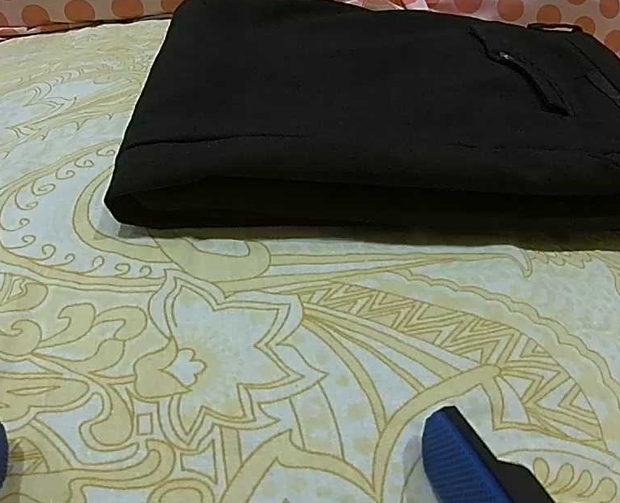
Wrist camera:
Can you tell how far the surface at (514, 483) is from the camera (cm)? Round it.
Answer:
8 centimeters.
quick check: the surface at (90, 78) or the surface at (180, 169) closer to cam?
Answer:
The surface at (180, 169).
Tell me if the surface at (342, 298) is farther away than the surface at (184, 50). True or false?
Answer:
False.
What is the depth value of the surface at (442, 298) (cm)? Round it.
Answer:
15 centimeters.
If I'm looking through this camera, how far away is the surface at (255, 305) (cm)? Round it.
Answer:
14 centimeters.
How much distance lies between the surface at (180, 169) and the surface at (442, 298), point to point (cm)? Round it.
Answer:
9 centimeters.
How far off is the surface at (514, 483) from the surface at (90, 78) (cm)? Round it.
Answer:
29 centimeters.
